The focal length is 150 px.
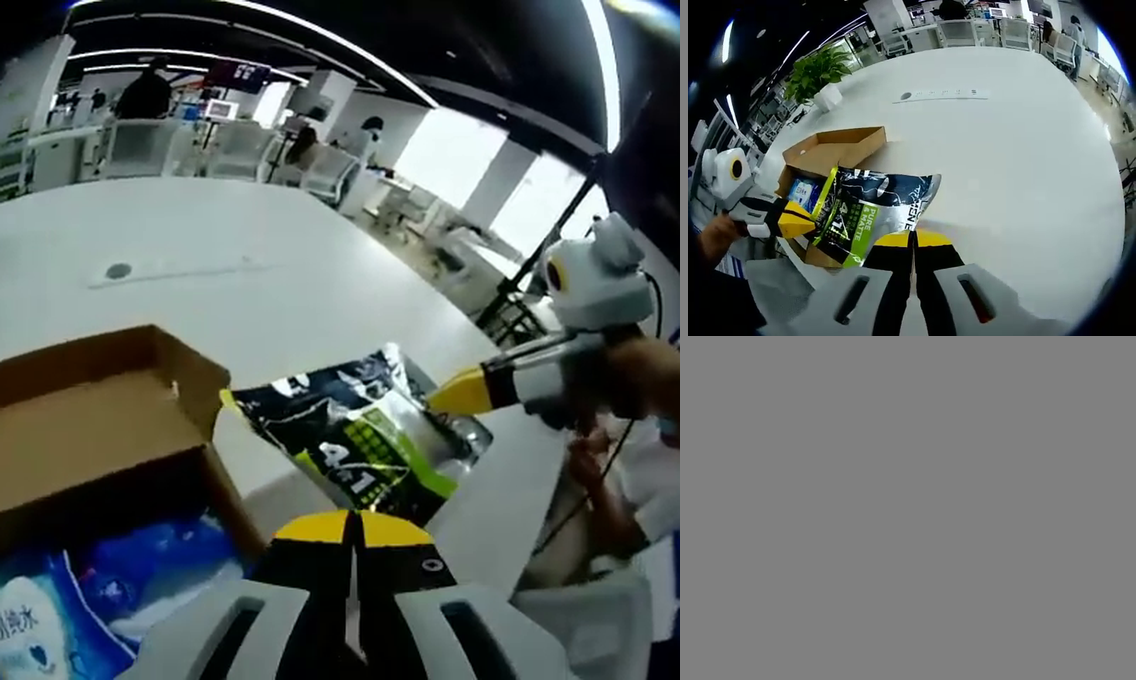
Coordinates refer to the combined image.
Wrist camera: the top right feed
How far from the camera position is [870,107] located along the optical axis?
18.98 inches

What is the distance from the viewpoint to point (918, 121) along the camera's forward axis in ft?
1.16

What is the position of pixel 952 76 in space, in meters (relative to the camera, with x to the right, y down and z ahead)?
(0.140, -0.309, 0.431)

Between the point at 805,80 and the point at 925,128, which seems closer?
the point at 925,128

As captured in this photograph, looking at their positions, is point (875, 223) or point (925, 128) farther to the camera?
point (925, 128)

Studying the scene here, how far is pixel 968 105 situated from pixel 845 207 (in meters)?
0.34

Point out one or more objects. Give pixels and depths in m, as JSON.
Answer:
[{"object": "shoe box", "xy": [832, 150], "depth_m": 0.344}, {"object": "bench", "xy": [1017, 168], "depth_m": 0.212}, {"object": "long cover strip", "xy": [943, 93], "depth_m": 0.387}]

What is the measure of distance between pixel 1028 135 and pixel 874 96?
53.1cm

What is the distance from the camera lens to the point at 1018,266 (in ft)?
0.44

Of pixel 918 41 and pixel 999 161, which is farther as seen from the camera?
pixel 918 41

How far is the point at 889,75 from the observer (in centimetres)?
61.6

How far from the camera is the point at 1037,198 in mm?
173

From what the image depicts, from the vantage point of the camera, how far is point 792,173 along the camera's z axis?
35.0 cm

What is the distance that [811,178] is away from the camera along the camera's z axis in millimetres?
299

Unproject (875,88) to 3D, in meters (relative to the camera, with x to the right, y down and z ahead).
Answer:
(-0.160, -0.337, 0.568)

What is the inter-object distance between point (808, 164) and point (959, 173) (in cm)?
33.9

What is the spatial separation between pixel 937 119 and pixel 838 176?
0.25m

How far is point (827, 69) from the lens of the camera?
485 millimetres
